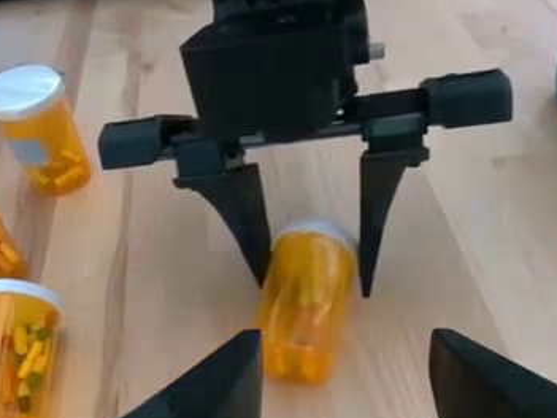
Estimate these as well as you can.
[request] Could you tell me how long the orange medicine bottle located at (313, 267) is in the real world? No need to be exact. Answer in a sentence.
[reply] It measures roughly 7 cm.
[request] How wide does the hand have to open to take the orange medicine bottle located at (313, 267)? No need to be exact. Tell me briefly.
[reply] Maybe 4 cm.
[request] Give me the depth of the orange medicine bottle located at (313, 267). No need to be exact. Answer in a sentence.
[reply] It's roughly 23 cm from the lens.
